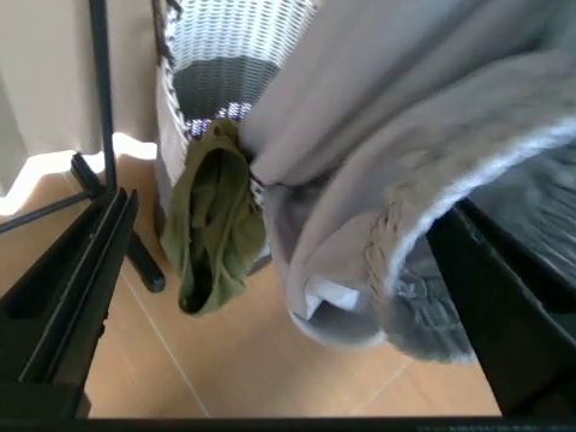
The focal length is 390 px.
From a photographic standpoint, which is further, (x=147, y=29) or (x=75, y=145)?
(x=75, y=145)

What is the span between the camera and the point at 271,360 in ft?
2.600

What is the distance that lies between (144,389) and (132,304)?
169 mm

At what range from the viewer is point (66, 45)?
2.239 ft

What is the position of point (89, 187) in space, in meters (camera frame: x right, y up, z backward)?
(-0.464, 0.067, -0.877)

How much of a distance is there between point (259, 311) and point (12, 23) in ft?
2.300

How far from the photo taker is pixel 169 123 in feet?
1.702

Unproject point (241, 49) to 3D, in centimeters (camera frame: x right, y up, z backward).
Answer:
(-10.3, 36.7, -85.8)

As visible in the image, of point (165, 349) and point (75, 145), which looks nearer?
point (165, 349)

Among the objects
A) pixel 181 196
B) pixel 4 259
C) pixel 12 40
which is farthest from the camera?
pixel 4 259

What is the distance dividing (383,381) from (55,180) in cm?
86.2

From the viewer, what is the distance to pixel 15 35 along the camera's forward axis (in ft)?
2.047

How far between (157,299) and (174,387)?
0.583ft

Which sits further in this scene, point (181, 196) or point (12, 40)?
point (12, 40)

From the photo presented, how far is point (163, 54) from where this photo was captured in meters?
0.549

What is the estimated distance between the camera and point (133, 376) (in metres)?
0.694

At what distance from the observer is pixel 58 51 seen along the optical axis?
2.240 ft

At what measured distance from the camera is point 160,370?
0.716 m

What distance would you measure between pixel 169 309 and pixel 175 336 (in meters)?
0.059

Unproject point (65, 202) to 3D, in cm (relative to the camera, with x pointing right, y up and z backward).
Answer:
(-50.5, 3.2, -84.6)

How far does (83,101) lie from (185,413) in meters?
0.659

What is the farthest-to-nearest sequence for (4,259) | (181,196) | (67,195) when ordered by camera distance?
1. (67,195)
2. (4,259)
3. (181,196)

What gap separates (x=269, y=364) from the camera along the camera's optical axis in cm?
78.6
